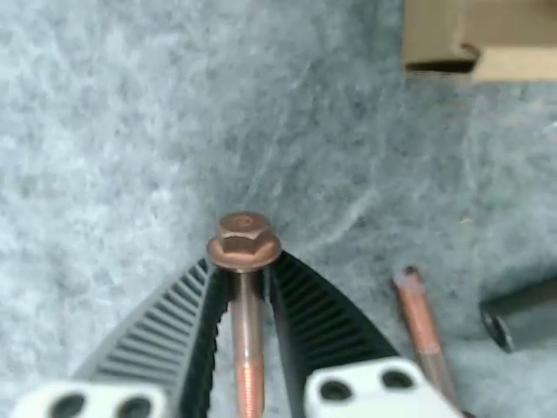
Which of the bolt at pixel (244, 245) and the point at (418, 344) is at the greater distance from the camera?

the point at (418, 344)

Verify: the point at (415, 380) has smaller depth from the camera than the point at (433, 197). Return a boolean.

true

I'm checking: the point at (80, 342) further than 7 inches from the camera? Return a boolean.

false

How much distance separates the camera from the point at (141, 275)?

5.4 inches

Looking at this photo, what's the depth of the point at (101, 355)?

3.3 inches

what depth is the point at (325, 291) at

4.1 inches

What distance is there between the bolt at pixel (244, 245) and the point at (325, 291)?

1.0 inches

